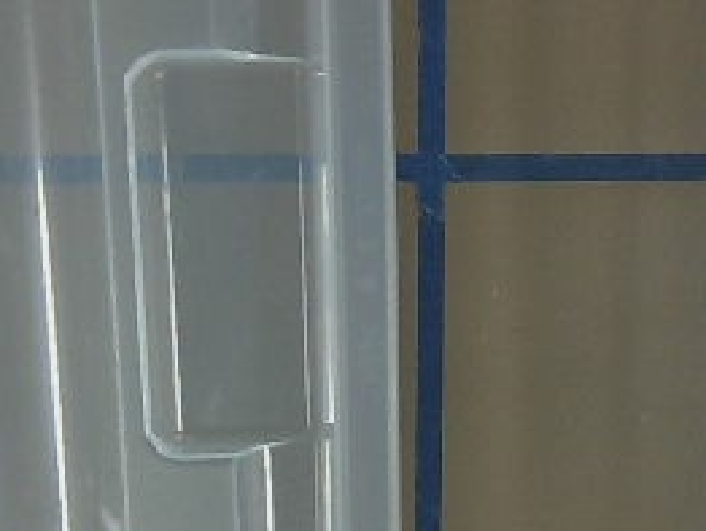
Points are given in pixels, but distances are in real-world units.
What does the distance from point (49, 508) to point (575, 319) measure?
20.9 centimetres

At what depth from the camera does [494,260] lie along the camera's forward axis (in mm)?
466

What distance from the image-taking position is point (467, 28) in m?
0.453

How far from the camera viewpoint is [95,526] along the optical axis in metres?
0.469

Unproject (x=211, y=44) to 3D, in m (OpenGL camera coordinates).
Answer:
(-0.049, 0.077, -0.446)

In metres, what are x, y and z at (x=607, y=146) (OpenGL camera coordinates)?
(0.094, 0.044, -0.463)

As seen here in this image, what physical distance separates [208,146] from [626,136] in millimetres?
152

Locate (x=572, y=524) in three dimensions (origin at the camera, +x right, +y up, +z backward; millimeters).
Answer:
(86, -101, -484)

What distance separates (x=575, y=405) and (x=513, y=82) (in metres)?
0.125

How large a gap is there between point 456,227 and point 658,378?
0.099 m

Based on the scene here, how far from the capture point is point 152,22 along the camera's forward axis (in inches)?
17.48

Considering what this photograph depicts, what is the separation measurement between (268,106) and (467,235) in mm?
86

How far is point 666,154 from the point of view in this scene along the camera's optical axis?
0.465 metres

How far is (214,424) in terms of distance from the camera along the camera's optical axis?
466 millimetres

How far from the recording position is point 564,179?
1.520 feet

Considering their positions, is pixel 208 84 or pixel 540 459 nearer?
pixel 208 84

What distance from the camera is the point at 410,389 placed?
471mm

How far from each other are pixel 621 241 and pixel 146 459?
0.195 metres

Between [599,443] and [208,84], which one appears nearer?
[208,84]

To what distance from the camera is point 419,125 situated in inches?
17.96
